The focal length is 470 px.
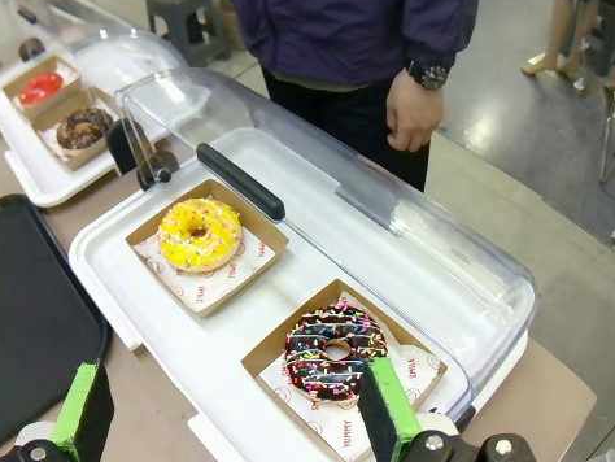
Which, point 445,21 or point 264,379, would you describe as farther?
point 445,21

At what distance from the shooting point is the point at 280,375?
430 millimetres

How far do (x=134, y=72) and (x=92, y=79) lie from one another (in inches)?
2.47

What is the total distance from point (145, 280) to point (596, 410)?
1.339 m

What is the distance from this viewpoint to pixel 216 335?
0.466 meters

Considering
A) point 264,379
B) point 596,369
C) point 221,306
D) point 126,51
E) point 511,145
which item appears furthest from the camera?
point 511,145

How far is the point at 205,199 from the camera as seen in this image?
1.760ft

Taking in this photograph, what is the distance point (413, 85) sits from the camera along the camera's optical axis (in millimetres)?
584

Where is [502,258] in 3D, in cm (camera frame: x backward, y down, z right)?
(-47.3, 3.0, 20.9)

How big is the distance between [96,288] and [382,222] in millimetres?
327

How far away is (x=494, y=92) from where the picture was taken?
209.0 cm

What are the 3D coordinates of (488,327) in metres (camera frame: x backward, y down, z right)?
(-0.454, 0.099, 0.188)

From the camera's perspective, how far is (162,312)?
1.582 ft

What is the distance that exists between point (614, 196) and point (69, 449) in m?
2.057

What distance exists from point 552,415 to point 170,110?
52.9 cm

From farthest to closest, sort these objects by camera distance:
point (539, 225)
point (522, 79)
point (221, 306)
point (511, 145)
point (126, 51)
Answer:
1. point (522, 79)
2. point (511, 145)
3. point (539, 225)
4. point (126, 51)
5. point (221, 306)

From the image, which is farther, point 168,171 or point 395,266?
point 168,171

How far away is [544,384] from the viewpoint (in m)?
0.420

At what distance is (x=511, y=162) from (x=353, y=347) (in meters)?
1.632

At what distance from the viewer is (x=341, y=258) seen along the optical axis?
0.516m

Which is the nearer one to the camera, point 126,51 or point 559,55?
point 126,51

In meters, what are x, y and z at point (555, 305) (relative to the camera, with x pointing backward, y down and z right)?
(-1.389, 0.245, 0.822)

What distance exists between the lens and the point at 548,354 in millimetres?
439
